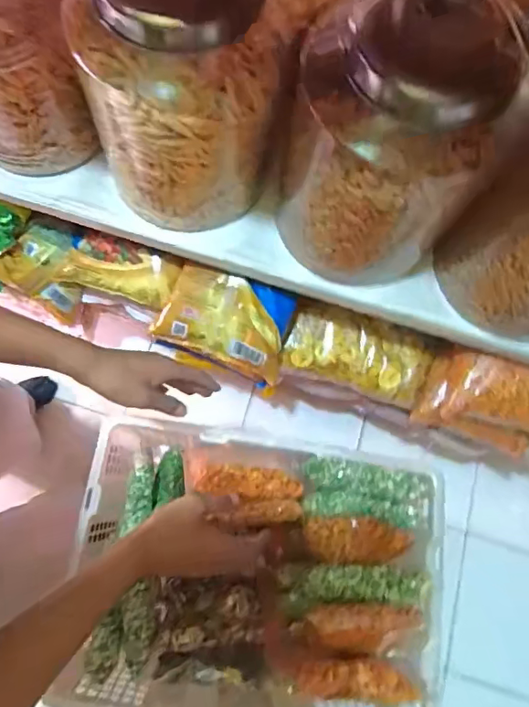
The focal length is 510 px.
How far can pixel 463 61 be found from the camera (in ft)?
1.637

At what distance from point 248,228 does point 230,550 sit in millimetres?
481

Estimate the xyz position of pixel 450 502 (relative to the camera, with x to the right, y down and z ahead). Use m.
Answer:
(0.474, 0.374, 1.379)

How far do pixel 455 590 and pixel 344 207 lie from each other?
107.4cm

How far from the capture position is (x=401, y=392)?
3.127ft

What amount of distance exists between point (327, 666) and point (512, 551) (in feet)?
2.846

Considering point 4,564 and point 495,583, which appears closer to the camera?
point 4,564

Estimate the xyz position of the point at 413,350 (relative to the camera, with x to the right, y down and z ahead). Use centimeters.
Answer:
(27.6, -0.9, 97.7)

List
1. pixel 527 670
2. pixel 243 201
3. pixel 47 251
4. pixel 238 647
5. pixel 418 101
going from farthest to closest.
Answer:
1. pixel 527 670
2. pixel 47 251
3. pixel 243 201
4. pixel 238 647
5. pixel 418 101

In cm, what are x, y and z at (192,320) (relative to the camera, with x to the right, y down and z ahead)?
(-12.1, -5.7, 83.6)

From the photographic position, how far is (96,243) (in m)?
0.854

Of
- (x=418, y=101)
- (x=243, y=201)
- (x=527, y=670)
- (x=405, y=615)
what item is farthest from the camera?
(x=527, y=670)

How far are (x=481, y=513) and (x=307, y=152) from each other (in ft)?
3.499

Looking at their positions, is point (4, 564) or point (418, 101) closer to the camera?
point (418, 101)

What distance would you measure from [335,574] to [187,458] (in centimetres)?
23.0

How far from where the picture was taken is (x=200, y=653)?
683 mm

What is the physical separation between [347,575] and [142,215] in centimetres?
57.8

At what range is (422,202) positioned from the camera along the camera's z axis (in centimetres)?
59.0

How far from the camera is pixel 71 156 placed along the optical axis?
2.502 feet

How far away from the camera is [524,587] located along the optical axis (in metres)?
1.262

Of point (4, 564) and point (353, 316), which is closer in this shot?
point (4, 564)

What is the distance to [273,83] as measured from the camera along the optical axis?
641mm

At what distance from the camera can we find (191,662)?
2.249 ft
